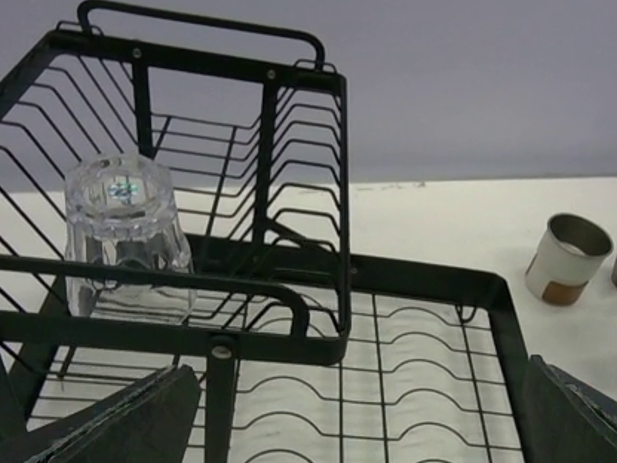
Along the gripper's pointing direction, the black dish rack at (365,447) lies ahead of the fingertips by 151 mm.
